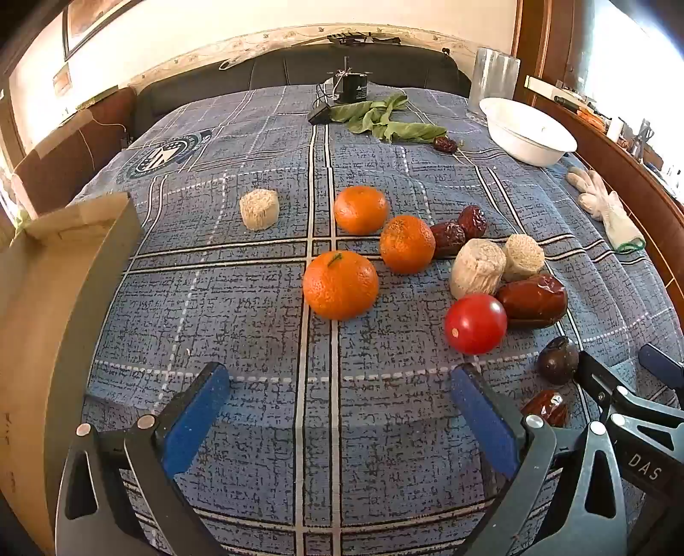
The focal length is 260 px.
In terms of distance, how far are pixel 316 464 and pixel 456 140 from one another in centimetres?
34.9

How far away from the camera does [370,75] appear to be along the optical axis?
2.897 ft

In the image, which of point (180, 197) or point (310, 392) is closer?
point (310, 392)

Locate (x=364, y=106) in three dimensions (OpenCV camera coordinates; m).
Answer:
(0.033, -0.250, 0.299)

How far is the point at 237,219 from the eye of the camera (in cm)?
17.7

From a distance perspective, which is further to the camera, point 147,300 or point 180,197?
point 180,197

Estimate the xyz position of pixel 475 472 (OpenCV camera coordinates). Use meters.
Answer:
(0.058, 0.079, 0.081)

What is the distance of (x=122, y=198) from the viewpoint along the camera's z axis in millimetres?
146

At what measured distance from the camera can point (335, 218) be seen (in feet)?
0.516

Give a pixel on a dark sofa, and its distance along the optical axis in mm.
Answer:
(399,67), 852 mm

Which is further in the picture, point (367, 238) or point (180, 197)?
point (180, 197)

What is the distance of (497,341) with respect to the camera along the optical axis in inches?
3.95

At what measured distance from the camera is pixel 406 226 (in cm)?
13.4

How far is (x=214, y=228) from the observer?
0.171 m

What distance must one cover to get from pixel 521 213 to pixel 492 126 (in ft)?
0.558

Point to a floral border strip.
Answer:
(265, 41)

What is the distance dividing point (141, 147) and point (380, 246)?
463 mm

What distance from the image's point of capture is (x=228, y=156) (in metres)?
0.244

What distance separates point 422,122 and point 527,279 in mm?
303
